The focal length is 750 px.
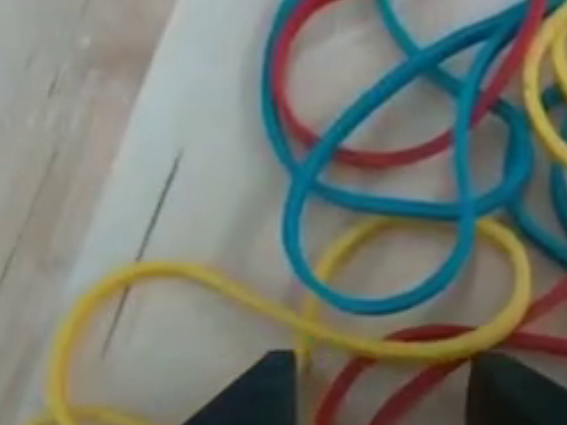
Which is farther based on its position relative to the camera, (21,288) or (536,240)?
(21,288)

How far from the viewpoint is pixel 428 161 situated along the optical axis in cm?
11.8

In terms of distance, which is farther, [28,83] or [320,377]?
[28,83]

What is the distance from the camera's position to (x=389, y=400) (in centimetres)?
10.7

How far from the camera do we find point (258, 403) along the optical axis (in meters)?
0.08

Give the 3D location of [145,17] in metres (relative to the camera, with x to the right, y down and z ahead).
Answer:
(-0.025, -0.036, 0.142)

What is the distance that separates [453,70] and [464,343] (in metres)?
0.04

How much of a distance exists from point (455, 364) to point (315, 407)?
22mm

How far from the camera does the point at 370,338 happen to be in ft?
0.36

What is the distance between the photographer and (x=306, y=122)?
0.416 ft

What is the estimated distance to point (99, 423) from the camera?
0.389ft

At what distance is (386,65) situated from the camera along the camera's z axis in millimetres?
126

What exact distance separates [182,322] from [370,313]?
3.1 cm

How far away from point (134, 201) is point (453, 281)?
0.06 m

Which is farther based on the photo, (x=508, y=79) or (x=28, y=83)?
(x=28, y=83)

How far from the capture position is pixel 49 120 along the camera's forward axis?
140 millimetres

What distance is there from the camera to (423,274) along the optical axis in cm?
11.3

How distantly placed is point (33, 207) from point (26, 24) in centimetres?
3.8

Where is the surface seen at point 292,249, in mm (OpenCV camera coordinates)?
(2, 6, 115)

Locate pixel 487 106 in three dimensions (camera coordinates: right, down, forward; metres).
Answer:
(0.032, -0.016, 0.117)
